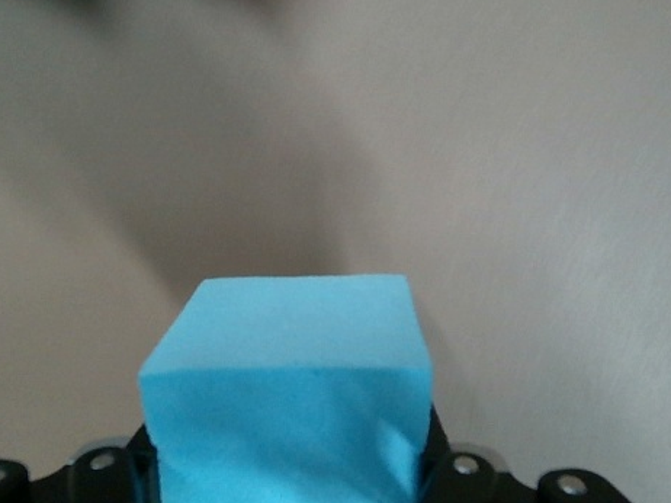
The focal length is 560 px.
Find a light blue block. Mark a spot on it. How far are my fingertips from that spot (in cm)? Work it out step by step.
Where the fingertips would meet: at (300, 428), depth ≈ 16.4 cm
Light blue block: at (288, 384), depth ≈ 11.8 cm
Forward = object depth - fingertip depth = 11.8 - 16.4 = -4.6 cm
Right of the fingertips ≈ 0.0 cm
Down from the fingertips ≈ -2.7 cm
Total distance = sqrt(forward^2 + right^2 + down^2) = sqrt((-4.6)^2 + 0.0^2 + (-2.7)^2) = 5.3 cm
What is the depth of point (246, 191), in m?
0.223
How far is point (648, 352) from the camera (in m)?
0.223
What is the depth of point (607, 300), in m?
0.219
